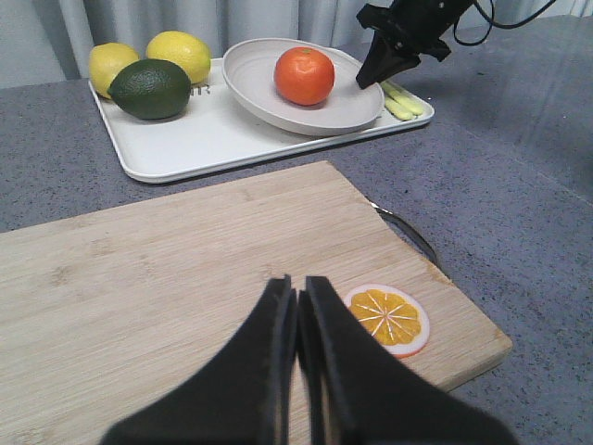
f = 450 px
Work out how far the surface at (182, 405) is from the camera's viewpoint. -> 6.4 centimetres.
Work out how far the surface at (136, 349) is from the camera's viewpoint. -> 27.4 centimetres.
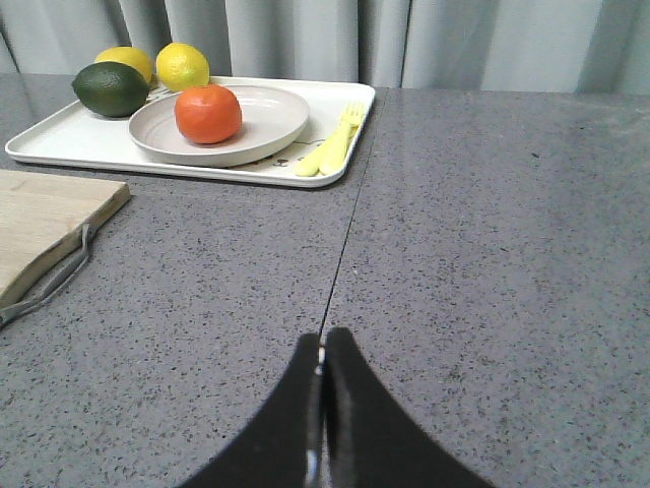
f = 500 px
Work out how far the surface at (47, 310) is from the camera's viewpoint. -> 35.2 centimetres.
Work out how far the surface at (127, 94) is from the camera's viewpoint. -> 60.7 centimetres.
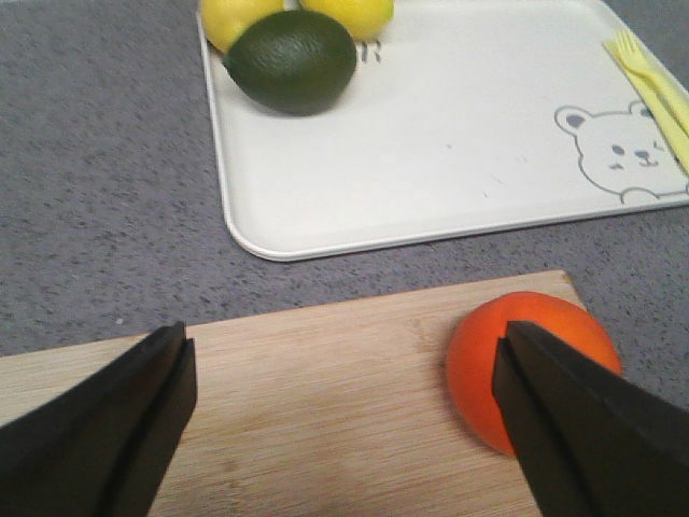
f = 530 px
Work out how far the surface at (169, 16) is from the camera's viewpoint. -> 42.9 centimetres.
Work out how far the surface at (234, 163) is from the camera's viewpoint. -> 34.2 centimetres.
